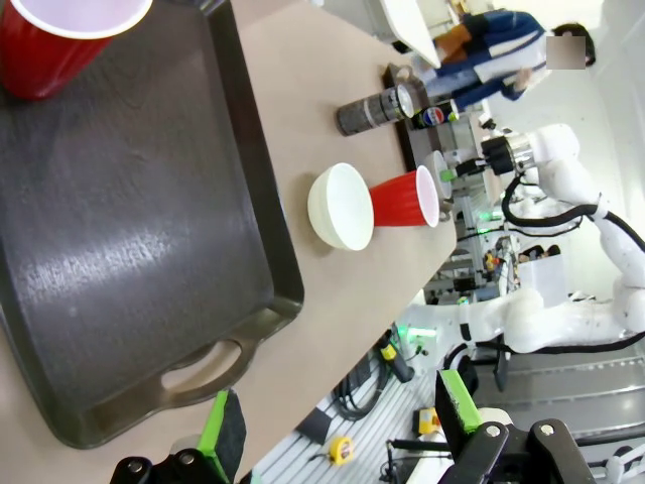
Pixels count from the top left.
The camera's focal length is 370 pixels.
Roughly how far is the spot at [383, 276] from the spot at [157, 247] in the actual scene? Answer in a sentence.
In the real scene, the spot at [383, 276] and the spot at [157, 247] are separated by 41.3cm, point to point.
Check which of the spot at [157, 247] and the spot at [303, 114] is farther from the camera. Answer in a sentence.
Between the spot at [303, 114] and the spot at [157, 247], the one that lies farther from the camera is the spot at [303, 114].
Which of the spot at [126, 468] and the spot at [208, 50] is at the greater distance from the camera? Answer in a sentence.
Checking the spot at [126, 468] against the spot at [208, 50], the farther from the camera turns out to be the spot at [208, 50].
